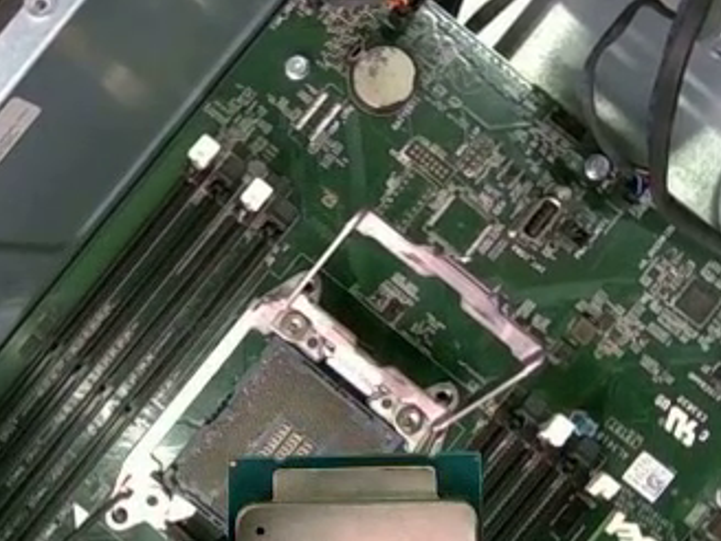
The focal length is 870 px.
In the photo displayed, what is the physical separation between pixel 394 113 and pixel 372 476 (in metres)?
0.151

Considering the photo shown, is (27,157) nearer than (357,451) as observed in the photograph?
Yes

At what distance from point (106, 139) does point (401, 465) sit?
0.122 meters

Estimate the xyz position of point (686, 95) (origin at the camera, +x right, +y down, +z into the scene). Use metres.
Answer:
(0.109, -0.059, 0.295)

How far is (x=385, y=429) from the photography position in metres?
0.274

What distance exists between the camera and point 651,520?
0.283m

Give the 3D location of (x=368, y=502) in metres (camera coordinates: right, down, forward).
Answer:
(0.001, 0.040, 0.151)

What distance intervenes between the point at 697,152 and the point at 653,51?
37 mm

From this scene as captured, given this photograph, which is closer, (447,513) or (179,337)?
(447,513)

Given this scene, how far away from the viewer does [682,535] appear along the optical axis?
0.284 m

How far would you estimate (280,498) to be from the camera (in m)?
0.151

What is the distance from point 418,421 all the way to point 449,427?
1.4cm

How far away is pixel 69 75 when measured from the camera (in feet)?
0.556

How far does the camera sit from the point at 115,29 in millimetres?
174

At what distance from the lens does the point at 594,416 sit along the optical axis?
0.926 feet

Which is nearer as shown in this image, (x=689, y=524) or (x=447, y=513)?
(x=447, y=513)

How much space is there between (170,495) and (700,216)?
0.188 m

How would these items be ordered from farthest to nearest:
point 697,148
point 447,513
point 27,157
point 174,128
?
1. point 697,148
2. point 174,128
3. point 27,157
4. point 447,513

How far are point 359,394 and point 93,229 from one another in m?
0.099

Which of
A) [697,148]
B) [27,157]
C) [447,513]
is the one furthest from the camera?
[697,148]

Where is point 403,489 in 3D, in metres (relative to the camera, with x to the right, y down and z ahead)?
(0.007, 0.038, 0.154)

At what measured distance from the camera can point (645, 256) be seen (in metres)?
0.283

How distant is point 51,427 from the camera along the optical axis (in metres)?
0.273
